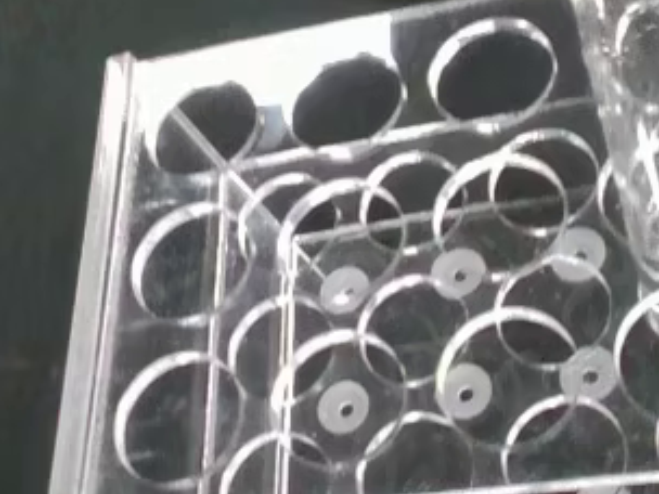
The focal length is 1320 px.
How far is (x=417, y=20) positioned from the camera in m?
0.21

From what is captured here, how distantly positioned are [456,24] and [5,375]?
0.14 metres

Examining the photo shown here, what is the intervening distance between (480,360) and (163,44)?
0.12 meters

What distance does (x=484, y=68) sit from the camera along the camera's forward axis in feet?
0.93

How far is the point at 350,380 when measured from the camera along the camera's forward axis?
25.4 cm

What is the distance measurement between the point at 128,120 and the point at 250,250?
0.159 ft

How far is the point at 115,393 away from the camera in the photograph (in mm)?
195

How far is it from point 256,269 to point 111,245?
0.06 m

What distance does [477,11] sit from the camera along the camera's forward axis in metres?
0.20

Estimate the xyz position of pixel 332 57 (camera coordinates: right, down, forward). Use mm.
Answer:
(0, -31, 212)

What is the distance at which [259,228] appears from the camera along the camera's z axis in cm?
25.8

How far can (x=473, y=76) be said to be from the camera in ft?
0.93

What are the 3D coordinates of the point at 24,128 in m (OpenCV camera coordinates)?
(-0.074, -0.029, 0.326)

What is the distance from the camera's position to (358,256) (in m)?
0.27

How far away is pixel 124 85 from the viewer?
0.709 ft

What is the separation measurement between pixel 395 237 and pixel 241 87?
0.193ft

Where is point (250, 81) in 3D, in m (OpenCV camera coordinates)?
(-0.013, -0.027, 0.217)
